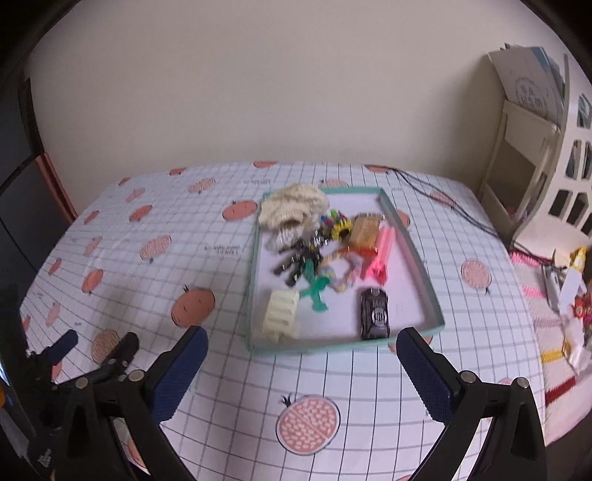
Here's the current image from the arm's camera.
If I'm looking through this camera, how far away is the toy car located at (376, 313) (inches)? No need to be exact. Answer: 10 in
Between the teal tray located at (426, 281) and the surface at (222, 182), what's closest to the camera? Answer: the teal tray located at (426, 281)
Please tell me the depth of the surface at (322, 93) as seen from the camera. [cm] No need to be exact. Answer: 46 cm
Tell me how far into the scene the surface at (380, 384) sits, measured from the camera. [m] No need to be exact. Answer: 0.22 m
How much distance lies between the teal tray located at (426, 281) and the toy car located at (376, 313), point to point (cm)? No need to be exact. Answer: 10 cm
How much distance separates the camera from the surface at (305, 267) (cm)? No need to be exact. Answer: 30 cm
